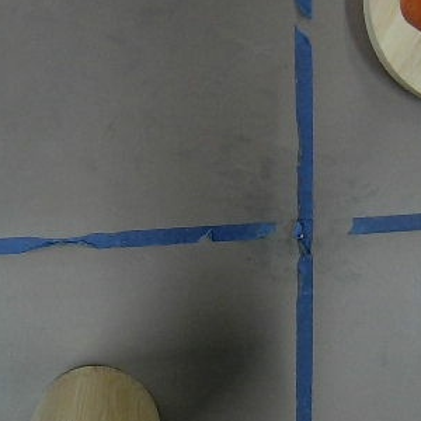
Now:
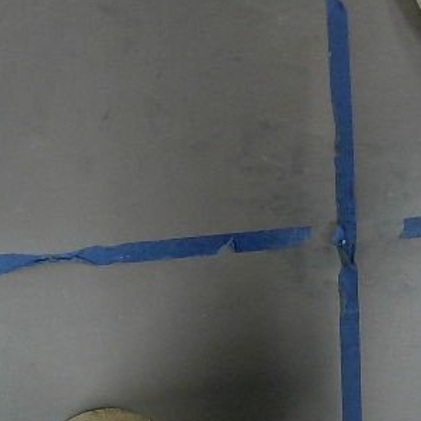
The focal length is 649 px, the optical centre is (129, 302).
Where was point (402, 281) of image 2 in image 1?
[349, 269]
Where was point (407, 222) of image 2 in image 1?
[355, 221]
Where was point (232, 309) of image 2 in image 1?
[208, 288]
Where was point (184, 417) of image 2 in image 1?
[166, 375]
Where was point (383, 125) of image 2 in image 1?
[338, 141]
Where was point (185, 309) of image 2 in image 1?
[170, 287]
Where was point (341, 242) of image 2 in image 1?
[300, 236]
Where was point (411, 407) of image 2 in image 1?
[353, 373]
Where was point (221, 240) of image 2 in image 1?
[201, 231]
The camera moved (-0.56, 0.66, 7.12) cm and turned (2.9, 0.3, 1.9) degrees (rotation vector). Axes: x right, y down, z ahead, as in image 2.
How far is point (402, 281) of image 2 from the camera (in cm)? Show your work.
Match in image 1: (349, 269)
Lens distortion: small
Without the rotation = (349, 269) rotated by (-2.9, -0.3, -1.9) degrees = (344, 295)
Disparity in x = 344 - 402 = -58 px
Pixels from centre = 344 - 129 = 215 px
Depth = (focal length * move right - pixels from centre * move ahead) / disparity = (649 * (-0.56) - 215 * 7.12) / (-58) = (-363.44 - 1530.8) / (-58) = -1894.24 / (-58) = 32.7 cm
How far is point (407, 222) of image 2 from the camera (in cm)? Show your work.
Match in image 1: (355, 221)
Lens distortion: small
Without the rotation = (355, 221) rotated by (-2.9, -0.3, -1.9) degrees = (348, 247)
Disparity in x = 348 - 407 = -59 px
Pixels from centre = 348 - 129 = 219 px
Depth = (focal length * move right - pixels from centre * move ahead) / disparity = (649 * (-0.56) - 219 * 7.12) / (-59) = (-363.44 - 1559.28) / (-59) = -1922.72 / (-59) = 32.6 cm
